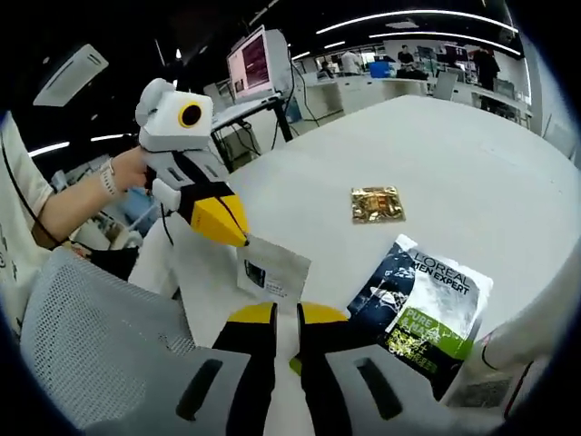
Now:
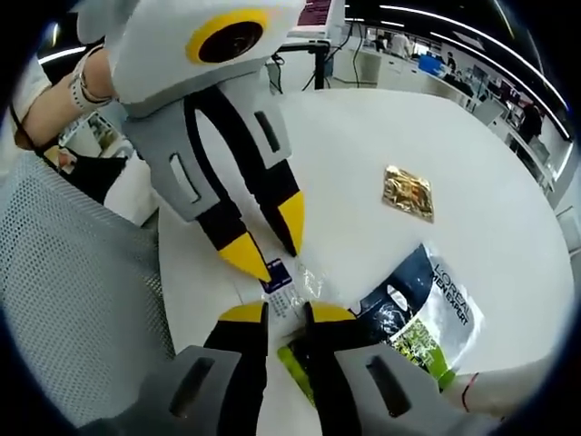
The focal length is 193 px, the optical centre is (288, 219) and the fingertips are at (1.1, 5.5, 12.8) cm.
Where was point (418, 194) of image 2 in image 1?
[385, 202]
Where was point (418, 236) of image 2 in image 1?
[392, 237]
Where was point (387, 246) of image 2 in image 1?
[363, 257]
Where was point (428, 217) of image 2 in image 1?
[399, 217]
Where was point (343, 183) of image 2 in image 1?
[317, 220]
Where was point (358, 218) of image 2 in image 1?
[334, 243]
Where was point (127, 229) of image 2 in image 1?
[158, 300]
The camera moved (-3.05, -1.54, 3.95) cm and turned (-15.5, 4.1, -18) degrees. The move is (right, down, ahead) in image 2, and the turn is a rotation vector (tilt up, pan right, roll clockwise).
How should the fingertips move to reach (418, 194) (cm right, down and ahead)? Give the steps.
Match in image 1: (385, 202)
Lens distortion: too large to triangulate
Estimated depth ≈ 18.0 cm
Right of the camera ≈ 14.7 cm
Down from the camera ≈ -2.8 cm
Offset = (right, down, depth) - fingertips = (14.7, -2.8, 18.0) - (1.1, 5.5, 12.8) = (13.6, -8.3, 5.2) cm
Between the fingers? no
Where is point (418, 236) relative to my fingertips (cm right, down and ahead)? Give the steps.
Match in image 1: (392, 237)
Lens distortion: too large to triangulate
Estimated depth ≈ 15.0 cm
Right of the camera ≈ 12.3 cm
Down from the camera ≈ 1.7 cm
Offset = (right, down, depth) - fingertips = (12.3, 1.7, 15.0) - (1.1, 5.5, 12.8) = (11.2, -3.8, 2.2) cm
Between the fingers? no
